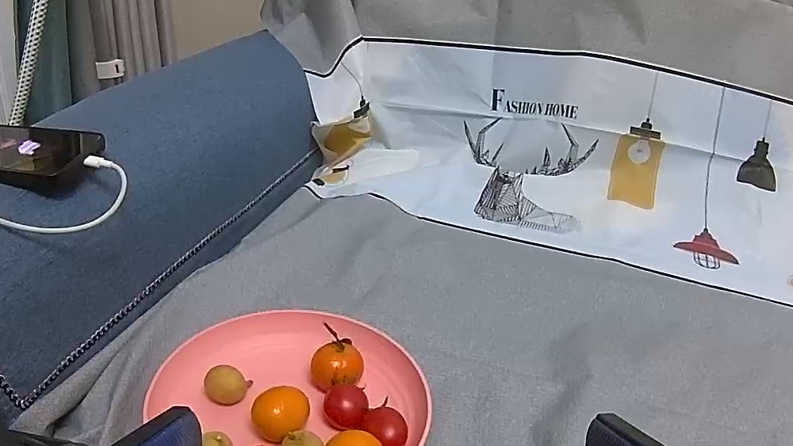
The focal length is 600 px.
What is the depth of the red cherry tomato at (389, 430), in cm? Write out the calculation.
True size ≈ 3.3 cm
Opposite edges: (369, 409), (403, 445)
Apparent size = √((403 - 369)² + (445 - 409)²) = 50 px
Distance = focal length × true size / apparent size = 600 × 3.3 / 50 = 39.6 cm
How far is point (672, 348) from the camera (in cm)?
48.0
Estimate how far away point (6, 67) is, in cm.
94.7
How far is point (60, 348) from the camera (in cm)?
38.0
